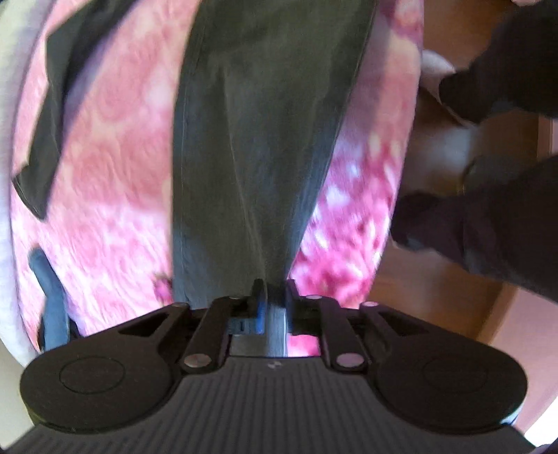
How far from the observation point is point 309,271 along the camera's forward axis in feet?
0.747

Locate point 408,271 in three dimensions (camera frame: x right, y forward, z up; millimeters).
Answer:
(525, 935, -183)

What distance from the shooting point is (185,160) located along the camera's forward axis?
24.1 centimetres

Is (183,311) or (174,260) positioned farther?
(174,260)

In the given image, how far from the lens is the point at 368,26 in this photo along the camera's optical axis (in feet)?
0.486

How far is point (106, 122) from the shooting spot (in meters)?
0.276

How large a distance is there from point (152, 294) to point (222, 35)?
0.985ft

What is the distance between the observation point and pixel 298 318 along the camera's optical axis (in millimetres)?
100

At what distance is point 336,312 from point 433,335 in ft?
0.124

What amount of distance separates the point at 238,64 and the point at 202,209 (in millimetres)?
136

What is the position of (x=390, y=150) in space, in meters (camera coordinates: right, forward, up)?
(0.096, 0.199, 0.063)

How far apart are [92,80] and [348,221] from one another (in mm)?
407

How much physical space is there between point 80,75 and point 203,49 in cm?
26.4

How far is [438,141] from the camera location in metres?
0.783

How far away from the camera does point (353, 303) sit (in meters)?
0.227

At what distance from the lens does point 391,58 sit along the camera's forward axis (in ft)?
0.584

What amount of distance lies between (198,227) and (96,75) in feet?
0.991

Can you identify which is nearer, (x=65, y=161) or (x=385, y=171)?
(x=385, y=171)

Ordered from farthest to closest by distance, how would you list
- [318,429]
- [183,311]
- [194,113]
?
[194,113] → [183,311] → [318,429]

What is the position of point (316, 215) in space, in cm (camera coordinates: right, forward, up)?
(3.4, 21.9, 0.8)

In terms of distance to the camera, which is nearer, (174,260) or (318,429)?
(318,429)

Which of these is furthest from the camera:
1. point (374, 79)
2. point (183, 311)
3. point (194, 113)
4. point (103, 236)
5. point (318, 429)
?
point (103, 236)

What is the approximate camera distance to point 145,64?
0.807 feet
